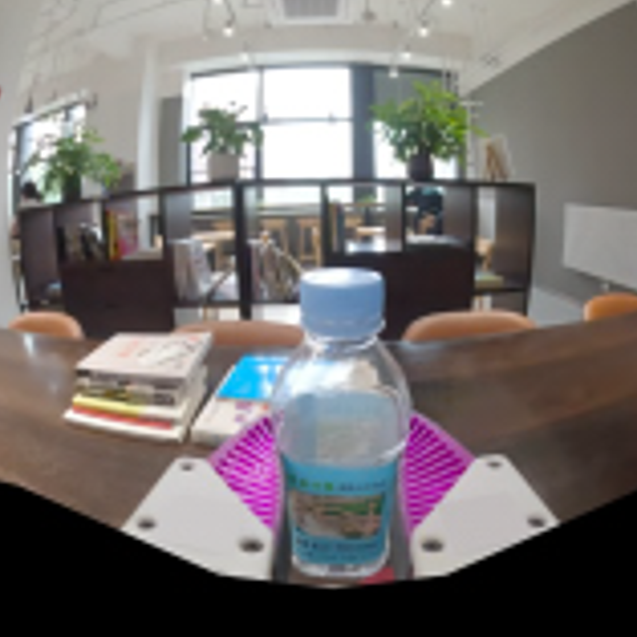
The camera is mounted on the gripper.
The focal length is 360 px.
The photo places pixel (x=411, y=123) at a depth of 4.9 ft.
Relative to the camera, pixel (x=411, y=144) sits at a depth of 5.1 ft.
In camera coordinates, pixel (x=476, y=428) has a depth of 1.6 ft.
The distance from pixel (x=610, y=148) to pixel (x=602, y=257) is 3.4 ft.
